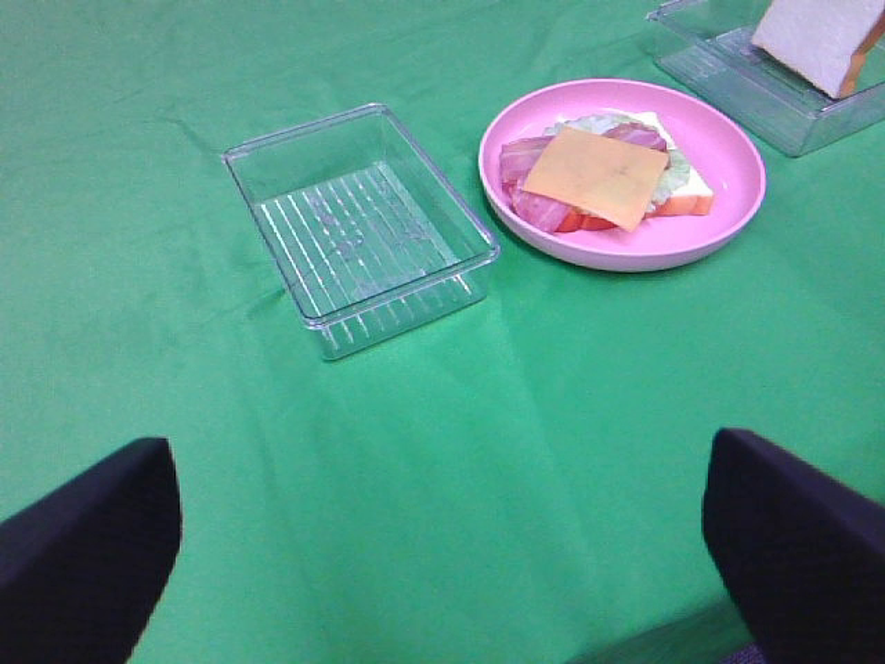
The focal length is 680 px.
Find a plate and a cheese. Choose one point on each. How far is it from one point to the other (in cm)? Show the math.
Plate: at (714, 144), depth ≈ 54.6 cm
Cheese: at (598, 173), depth ≈ 50.6 cm
Gap in the image plane ≈ 10.5 cm
Depth gap = 54.6 - 50.6 = 4.0 cm
Total distance = sqrt(gap in the image plane^2 + depth gap^2) = sqrt(10.5^2 + 4.0^2) = 11.2 cm
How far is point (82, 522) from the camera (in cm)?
9.0
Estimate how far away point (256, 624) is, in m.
0.339
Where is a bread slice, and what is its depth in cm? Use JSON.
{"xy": [822, 38], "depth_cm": 60.3}
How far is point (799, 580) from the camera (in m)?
0.095
